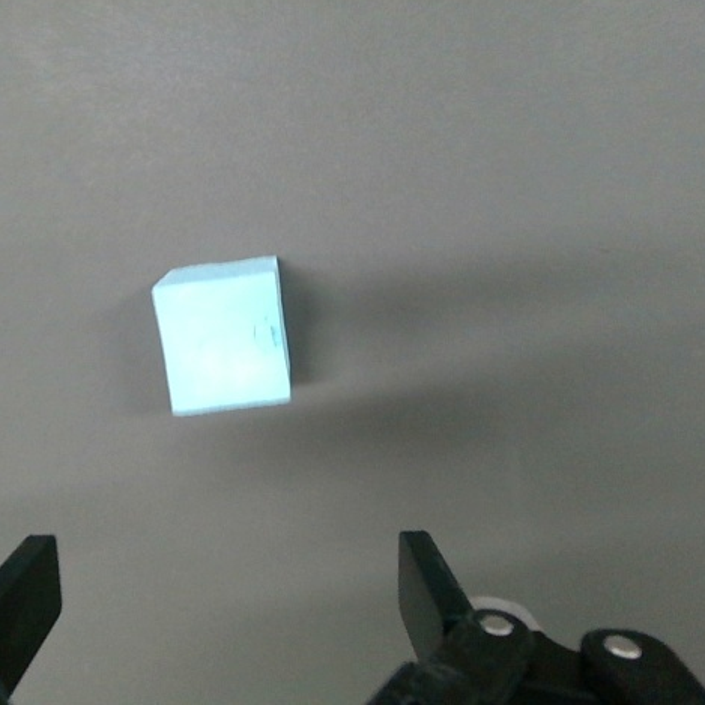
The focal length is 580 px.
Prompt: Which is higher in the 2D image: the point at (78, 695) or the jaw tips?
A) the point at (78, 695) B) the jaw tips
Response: B) the jaw tips

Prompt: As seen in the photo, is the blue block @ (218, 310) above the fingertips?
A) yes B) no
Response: A) yes

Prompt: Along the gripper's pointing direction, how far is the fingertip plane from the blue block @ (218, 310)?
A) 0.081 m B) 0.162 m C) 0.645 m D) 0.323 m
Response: A) 0.081 m

